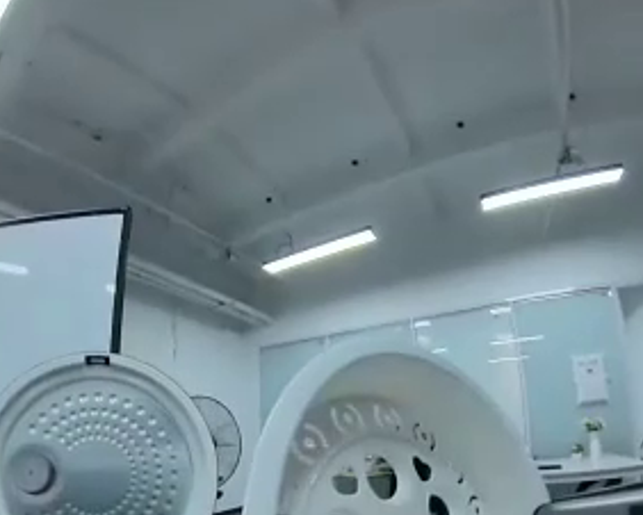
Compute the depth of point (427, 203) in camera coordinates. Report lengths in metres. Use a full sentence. From where the picture was taken, point (427, 203) is about 4.2 metres away.
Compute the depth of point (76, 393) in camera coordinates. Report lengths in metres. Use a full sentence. From where the picture was taken, point (76, 393) is about 0.3 metres away.
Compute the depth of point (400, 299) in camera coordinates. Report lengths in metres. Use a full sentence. From where the picture was taken, point (400, 299) is about 4.2 metres away.
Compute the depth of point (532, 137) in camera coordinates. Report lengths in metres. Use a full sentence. From where the picture was taken, point (532, 137) is about 3.1 metres away.
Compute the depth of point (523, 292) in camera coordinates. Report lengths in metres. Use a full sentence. From where the picture was taken, point (523, 292) is about 3.6 metres away.
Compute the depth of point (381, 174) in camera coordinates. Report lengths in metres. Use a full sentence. From where the picture was taken, point (381, 174) is about 3.7 metres away.
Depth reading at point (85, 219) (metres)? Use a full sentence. The scene depth at point (85, 219) is 0.8 metres.
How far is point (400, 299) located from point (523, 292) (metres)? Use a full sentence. The 3D distance between point (400, 299) and point (523, 292) comes to 1.4 metres.
